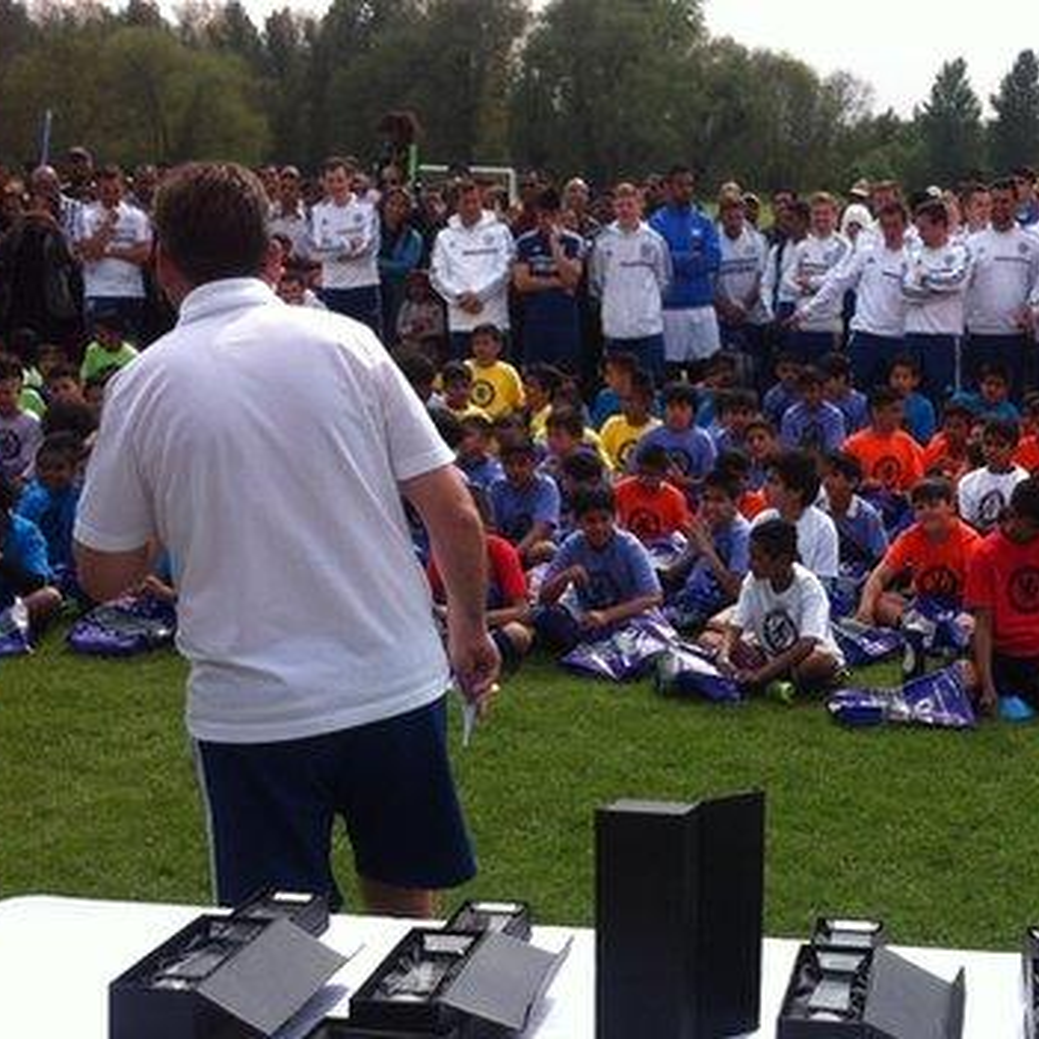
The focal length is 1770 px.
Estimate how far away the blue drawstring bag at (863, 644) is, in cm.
813.3
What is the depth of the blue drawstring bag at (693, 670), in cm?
743.4
